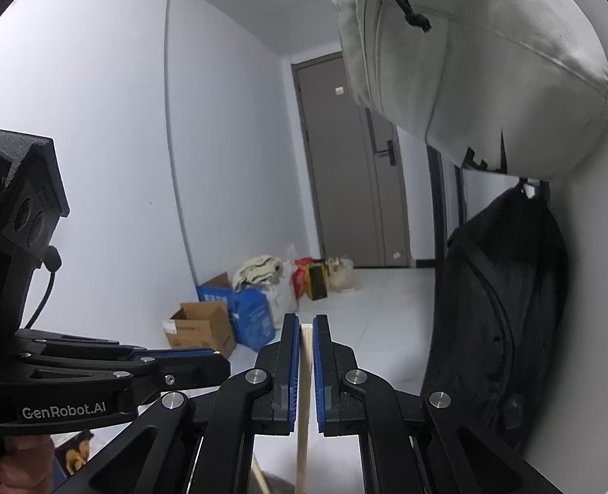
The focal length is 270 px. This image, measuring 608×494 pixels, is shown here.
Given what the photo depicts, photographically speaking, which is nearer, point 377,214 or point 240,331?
point 240,331

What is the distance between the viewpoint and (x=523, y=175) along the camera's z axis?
6.81 inches

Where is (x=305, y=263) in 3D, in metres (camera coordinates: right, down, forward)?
(0.011, 0.117, 1.927)

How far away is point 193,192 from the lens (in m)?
1.338

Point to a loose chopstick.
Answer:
(266, 492)

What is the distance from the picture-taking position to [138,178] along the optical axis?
102.3 cm

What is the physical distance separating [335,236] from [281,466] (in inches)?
81.69

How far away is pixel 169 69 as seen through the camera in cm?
110.6

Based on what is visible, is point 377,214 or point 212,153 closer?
point 212,153

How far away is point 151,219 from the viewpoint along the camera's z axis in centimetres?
109.5

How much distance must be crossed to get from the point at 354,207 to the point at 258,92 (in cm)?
129.2

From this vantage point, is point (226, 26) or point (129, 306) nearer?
point (129, 306)

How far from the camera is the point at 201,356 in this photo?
13.3 centimetres

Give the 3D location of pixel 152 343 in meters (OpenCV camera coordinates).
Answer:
(-0.692, 0.435, 1.031)

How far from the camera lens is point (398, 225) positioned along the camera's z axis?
222.5 centimetres

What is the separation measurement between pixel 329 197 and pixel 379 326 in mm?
1381

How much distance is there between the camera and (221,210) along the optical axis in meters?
1.534

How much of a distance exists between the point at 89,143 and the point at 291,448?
137.2 centimetres
